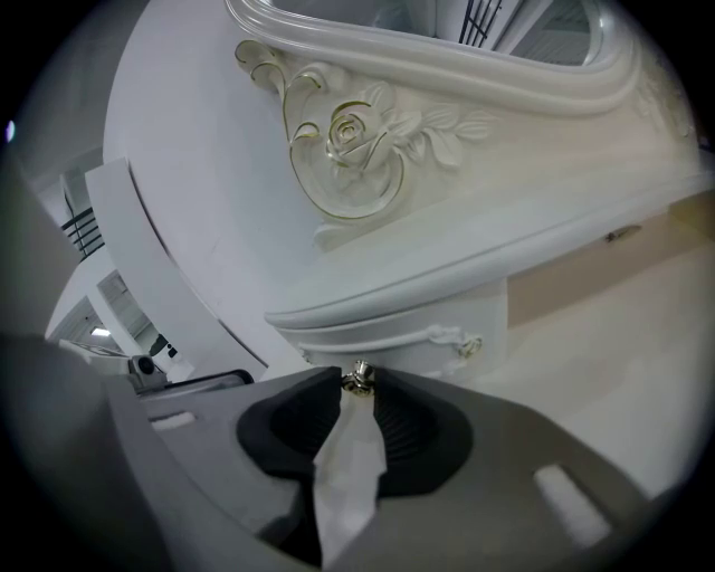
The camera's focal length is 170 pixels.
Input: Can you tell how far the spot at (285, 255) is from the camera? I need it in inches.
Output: 12.3 in
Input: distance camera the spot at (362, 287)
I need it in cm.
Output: 8.2 cm
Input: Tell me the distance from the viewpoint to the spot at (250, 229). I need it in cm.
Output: 30.2 cm
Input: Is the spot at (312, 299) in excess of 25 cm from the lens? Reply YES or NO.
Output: NO
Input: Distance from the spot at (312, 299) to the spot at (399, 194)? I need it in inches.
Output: 5.3 in
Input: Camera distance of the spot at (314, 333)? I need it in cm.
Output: 11.3 cm
